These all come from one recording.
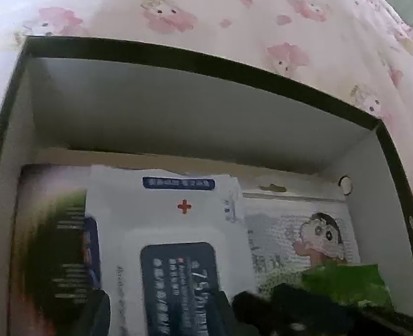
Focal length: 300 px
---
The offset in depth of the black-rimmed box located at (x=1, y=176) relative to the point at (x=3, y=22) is -13.1 centimeters.
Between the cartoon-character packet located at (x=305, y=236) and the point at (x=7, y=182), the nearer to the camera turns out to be the point at (x=7, y=182).
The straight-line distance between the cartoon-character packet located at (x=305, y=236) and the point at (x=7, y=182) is 21.2 centimeters.
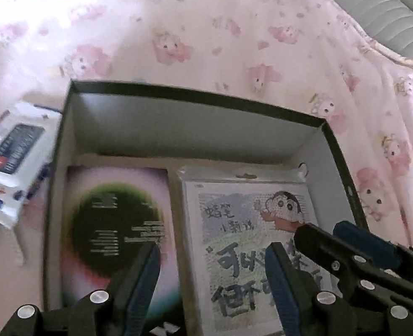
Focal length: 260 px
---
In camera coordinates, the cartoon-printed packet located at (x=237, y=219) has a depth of 26.7 centimeters.
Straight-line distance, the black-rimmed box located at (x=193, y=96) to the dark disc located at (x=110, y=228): 14.6 centimeters.
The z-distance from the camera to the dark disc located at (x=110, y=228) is 21.5 centimeters.
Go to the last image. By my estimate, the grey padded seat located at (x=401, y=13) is 56.2 centimeters from the camera.
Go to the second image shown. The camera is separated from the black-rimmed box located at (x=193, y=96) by 24.8 centimeters.
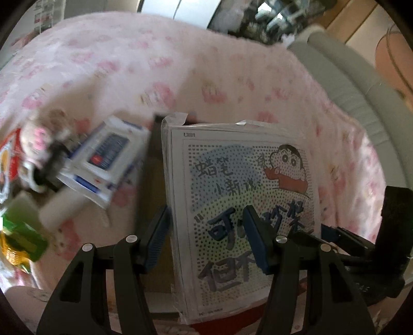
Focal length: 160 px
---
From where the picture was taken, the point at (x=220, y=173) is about 12.0 centimeters away.
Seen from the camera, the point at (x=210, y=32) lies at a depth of 70.1 centimeters.
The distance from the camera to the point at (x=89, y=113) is 24.4 centimeters.
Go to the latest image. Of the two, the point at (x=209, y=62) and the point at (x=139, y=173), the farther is the point at (x=209, y=62).
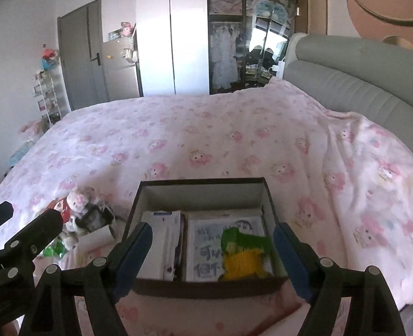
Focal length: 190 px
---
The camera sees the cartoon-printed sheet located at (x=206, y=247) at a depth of 36.7 centimeters.
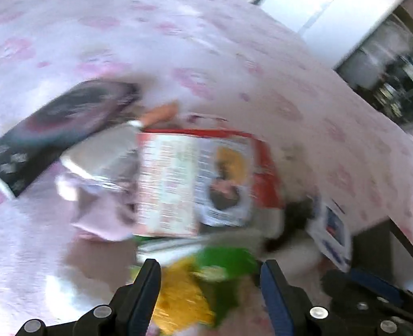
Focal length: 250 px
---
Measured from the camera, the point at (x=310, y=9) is 145.7 centimeters away.
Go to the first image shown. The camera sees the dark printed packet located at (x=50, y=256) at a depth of 14.8 centimeters.
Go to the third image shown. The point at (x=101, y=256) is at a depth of 6.2 centimeters.
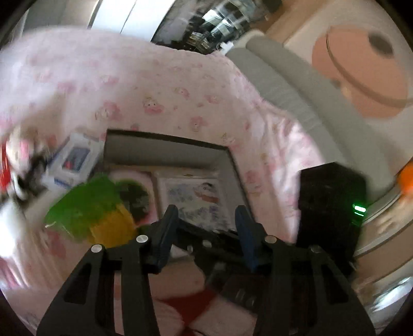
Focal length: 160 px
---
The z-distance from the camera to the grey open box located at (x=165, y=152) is 34.1 centimeters.
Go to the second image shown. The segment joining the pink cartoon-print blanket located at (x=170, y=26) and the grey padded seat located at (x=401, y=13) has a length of 75.6 centimeters.
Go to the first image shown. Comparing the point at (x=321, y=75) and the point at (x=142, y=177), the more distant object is the point at (x=321, y=75).
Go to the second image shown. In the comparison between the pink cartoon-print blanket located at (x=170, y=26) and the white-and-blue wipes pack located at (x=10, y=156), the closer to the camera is the white-and-blue wipes pack.
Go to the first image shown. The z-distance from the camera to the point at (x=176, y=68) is 18.5 centimeters.
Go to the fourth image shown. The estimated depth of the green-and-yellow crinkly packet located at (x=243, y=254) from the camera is 32.1 centimeters.
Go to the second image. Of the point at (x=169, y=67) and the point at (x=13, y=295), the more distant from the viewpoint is the point at (x=169, y=67).
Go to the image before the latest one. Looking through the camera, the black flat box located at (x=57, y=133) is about 20.2 centimeters away.
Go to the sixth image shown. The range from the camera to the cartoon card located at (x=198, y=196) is 36.9 centimeters.
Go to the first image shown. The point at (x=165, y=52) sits 18.0 centimeters from the camera.
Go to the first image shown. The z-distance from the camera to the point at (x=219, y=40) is 35.3 centimeters.
